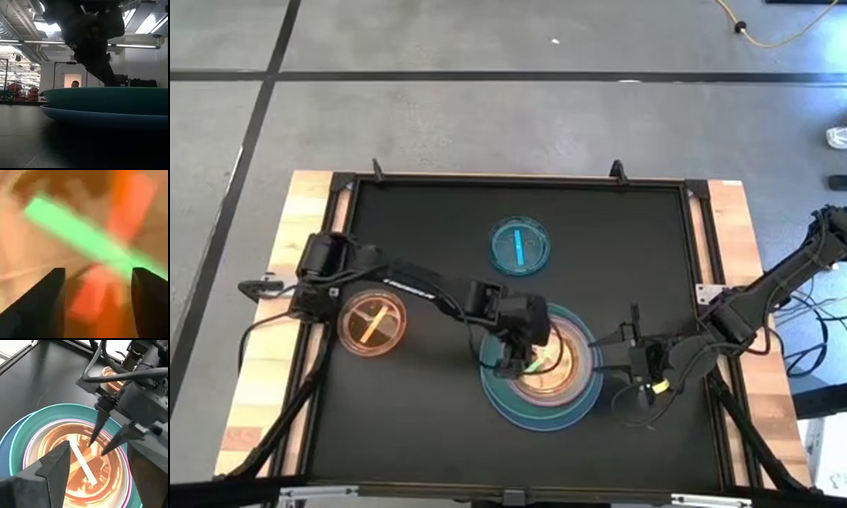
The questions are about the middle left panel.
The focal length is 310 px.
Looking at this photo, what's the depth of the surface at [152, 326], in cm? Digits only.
9

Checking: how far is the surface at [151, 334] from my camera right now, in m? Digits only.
0.09

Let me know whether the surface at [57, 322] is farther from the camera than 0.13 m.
No

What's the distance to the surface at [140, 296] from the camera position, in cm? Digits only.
10

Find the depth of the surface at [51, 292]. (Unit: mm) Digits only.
82

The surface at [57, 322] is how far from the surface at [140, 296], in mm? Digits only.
28

